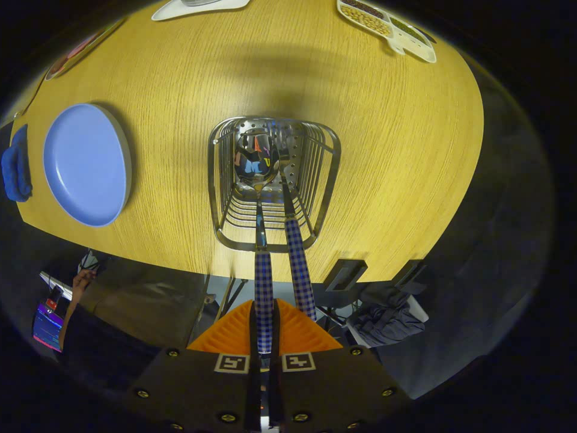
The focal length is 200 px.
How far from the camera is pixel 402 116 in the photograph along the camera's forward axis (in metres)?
0.166

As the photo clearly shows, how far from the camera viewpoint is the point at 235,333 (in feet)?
0.272

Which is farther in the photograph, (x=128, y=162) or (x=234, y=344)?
(x=128, y=162)

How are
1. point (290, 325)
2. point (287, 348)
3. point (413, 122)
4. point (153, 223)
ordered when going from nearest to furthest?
point (287, 348)
point (290, 325)
point (413, 122)
point (153, 223)

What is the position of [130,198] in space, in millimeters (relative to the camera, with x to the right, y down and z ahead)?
(-200, -29, 193)

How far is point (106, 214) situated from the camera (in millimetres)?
191

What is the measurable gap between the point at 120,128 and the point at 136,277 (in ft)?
1.267

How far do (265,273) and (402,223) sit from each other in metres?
0.236

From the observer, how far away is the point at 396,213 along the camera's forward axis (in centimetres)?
24.7

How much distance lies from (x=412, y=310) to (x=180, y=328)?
79.7 centimetres

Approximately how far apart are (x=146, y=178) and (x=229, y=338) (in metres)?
0.211

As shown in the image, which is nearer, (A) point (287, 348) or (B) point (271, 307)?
(A) point (287, 348)

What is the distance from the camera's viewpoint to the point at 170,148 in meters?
0.168

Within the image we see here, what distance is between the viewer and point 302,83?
144 mm

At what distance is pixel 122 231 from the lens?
8.71 inches

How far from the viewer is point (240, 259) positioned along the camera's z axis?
0.271 meters

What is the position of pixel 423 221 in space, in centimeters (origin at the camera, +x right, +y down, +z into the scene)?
(21.8, 0.6, 26.3)
